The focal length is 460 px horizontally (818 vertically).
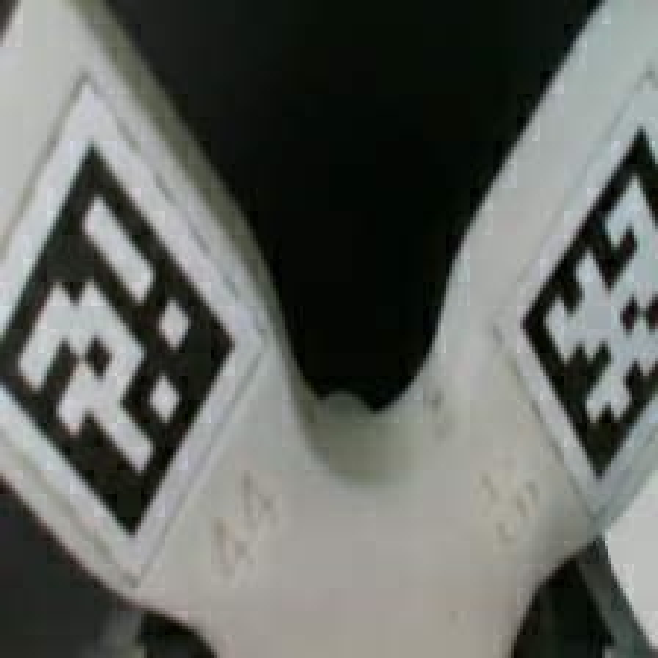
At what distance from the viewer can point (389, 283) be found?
10.1cm

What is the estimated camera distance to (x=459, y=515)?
66 millimetres

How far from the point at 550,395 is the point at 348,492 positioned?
0.093ft

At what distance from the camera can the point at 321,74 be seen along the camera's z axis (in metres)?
0.09

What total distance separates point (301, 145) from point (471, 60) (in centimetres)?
3.6

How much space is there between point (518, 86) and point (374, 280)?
37 millimetres

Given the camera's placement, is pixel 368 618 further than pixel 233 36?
No

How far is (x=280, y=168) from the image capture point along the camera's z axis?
0.09 metres

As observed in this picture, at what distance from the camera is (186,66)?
89 mm

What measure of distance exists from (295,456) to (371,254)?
1.72 inches

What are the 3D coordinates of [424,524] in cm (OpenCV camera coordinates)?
(1.3, 1.6, 6.6)

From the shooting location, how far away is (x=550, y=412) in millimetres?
63

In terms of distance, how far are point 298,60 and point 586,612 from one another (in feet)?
0.24

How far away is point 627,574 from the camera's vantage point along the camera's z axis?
12.4 cm

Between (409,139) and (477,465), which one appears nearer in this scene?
(477,465)

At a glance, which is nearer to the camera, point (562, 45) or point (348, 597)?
point (348, 597)

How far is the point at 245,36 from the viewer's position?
0.291ft

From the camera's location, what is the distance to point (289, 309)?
10.0 centimetres

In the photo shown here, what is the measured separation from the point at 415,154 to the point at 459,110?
1.0 cm

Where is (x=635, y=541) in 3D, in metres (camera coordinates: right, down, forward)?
(0.079, 0.032, 0.122)

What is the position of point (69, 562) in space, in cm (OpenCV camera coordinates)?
(-5.9, 3.0, 10.4)
